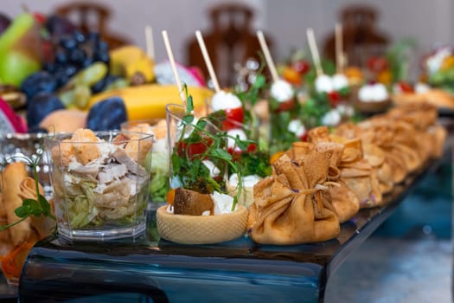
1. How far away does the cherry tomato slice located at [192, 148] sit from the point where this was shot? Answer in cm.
~74.2 centimeters
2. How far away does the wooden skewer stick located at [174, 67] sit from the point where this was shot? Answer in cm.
~76.3 centimeters
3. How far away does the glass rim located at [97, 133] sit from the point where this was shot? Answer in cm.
~72.6 centimeters
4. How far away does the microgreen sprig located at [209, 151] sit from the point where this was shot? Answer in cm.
~70.3 centimeters
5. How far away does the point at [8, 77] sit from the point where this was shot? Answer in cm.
~106.8 centimeters
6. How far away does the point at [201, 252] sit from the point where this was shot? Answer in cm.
~66.1 centimeters
